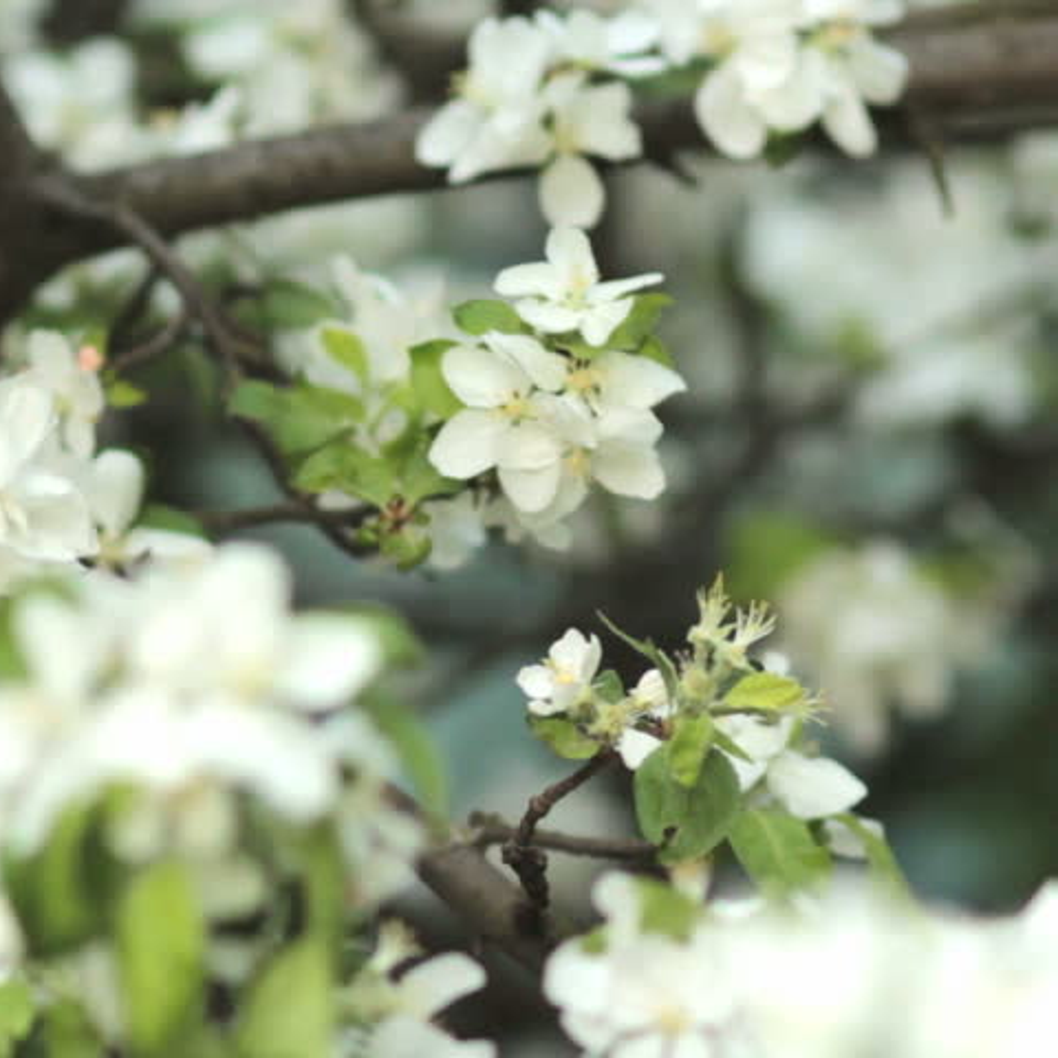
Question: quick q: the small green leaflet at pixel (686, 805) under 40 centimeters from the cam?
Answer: No

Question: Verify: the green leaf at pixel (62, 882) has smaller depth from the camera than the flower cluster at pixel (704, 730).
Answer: Yes

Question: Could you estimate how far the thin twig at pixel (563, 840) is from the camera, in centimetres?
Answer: 57.6

